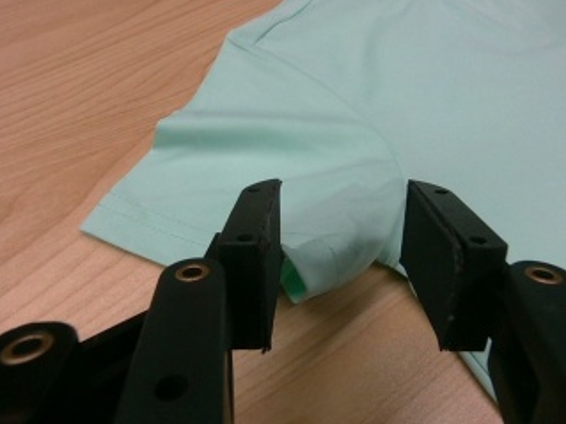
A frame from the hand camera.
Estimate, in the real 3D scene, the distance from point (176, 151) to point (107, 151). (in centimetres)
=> 3.1 cm.
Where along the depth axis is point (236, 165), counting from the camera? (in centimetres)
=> 16.6 cm.
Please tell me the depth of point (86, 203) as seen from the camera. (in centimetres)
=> 16.0 cm.
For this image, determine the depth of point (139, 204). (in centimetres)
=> 15.9 cm.
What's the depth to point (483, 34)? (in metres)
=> 0.208 m.
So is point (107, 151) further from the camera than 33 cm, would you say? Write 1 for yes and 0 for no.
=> 0
